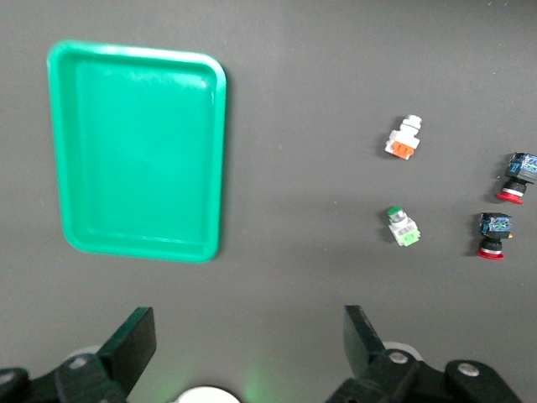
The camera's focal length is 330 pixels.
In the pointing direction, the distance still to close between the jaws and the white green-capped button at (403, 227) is 36.9 centimetres.
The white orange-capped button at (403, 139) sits 42.4 centimetres from the gripper's fingertips.
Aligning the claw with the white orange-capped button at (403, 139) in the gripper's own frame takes 21.1 centimetres to the right and 13.2 centimetres up.
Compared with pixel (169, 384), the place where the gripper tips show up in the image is higher.
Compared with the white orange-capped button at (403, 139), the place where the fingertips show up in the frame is lower.
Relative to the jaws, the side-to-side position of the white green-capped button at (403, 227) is 22.6 centimetres to the right.
